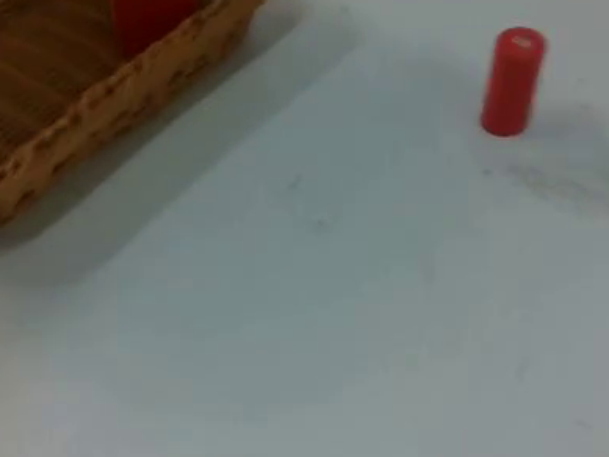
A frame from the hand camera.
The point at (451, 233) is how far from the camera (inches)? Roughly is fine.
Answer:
Roughly 21 in
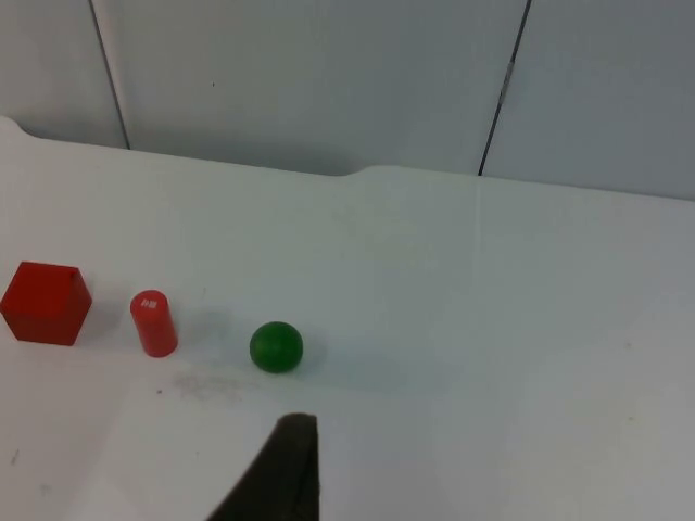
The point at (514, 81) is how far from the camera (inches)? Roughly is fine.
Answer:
Roughly 25 in
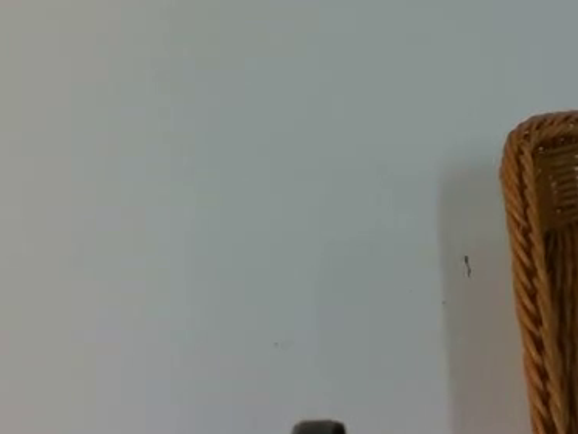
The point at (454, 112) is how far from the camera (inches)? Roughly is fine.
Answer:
Roughly 22 in
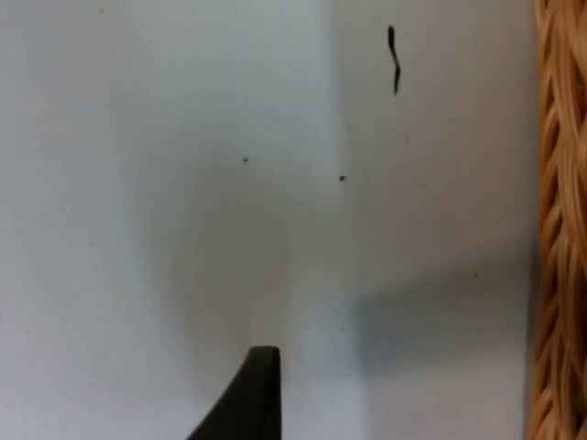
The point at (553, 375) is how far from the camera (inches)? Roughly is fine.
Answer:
Roughly 5 in
